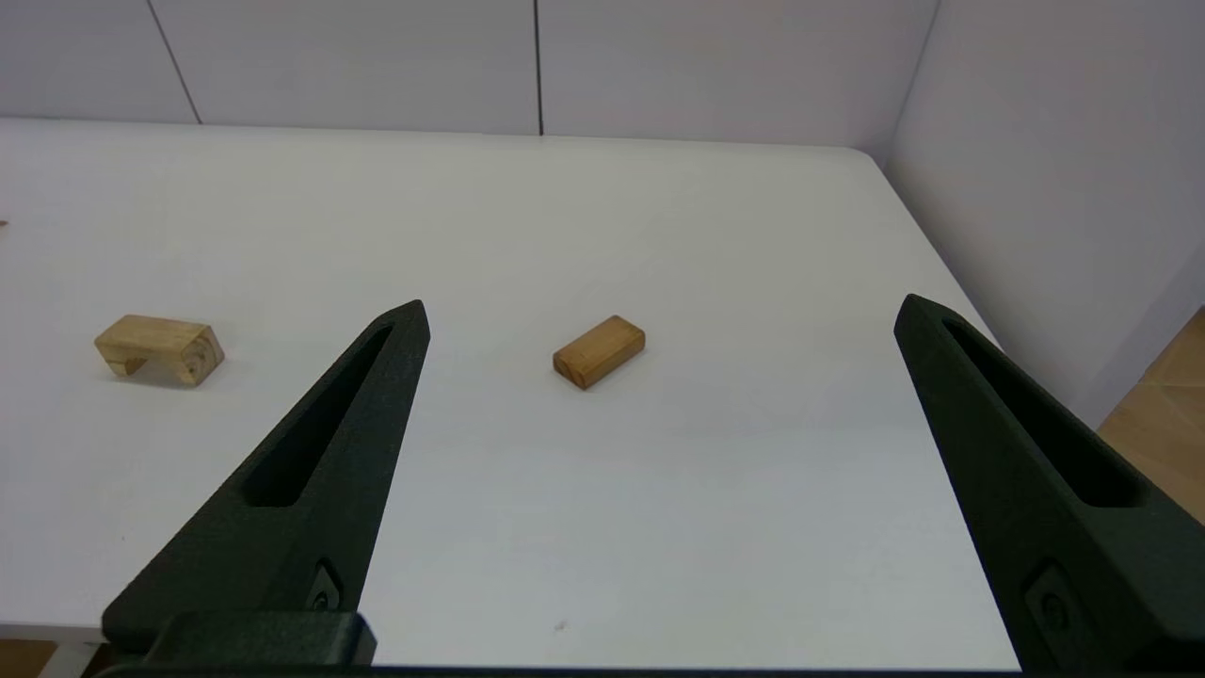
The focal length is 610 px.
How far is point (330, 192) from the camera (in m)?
0.577
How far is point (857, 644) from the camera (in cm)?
26.4
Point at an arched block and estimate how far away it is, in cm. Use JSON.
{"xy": [158, 349], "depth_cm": 35.6}
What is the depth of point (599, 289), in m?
0.464
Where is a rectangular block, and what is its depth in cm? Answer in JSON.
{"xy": [600, 351], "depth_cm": 38.6}
